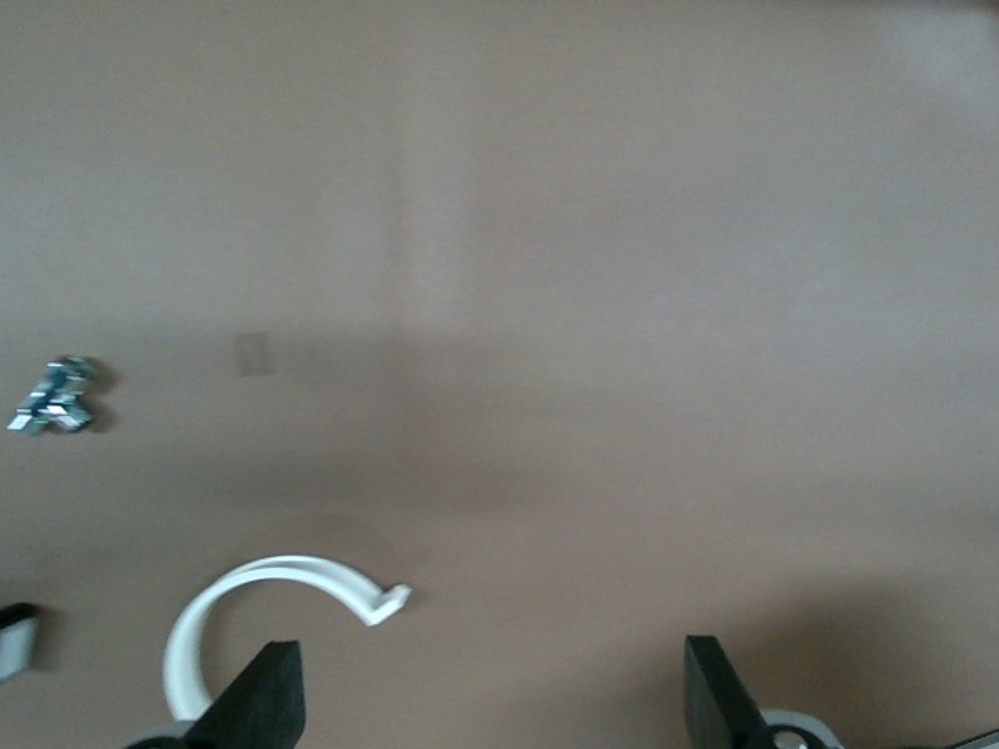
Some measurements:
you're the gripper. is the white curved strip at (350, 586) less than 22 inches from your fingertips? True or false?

True

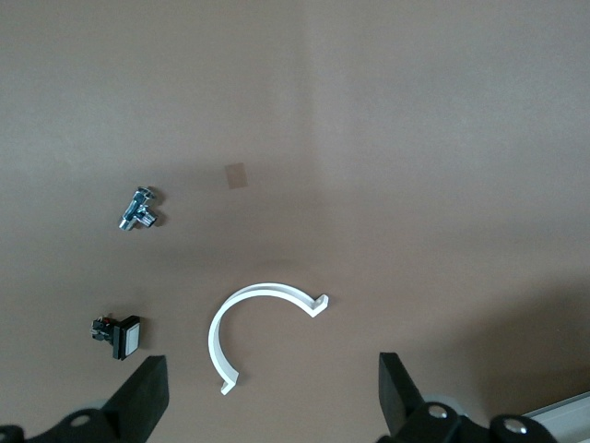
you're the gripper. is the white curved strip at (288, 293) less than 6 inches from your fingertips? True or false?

False

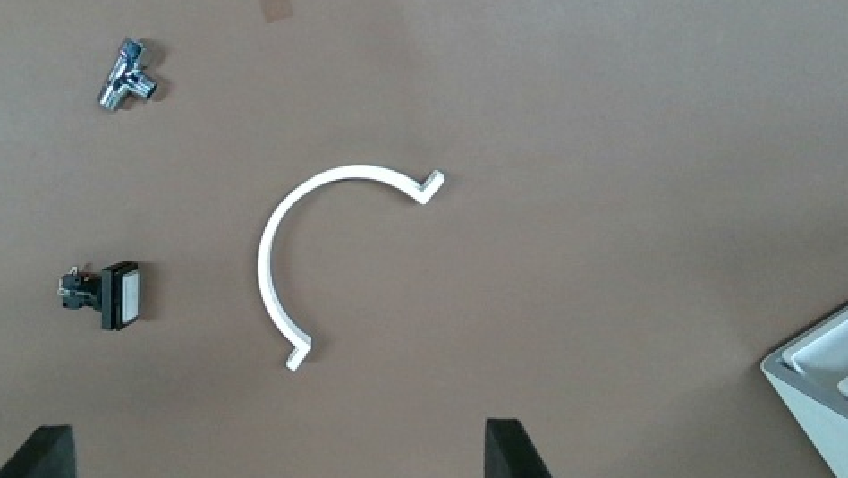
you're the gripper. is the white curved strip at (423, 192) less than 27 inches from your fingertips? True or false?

True

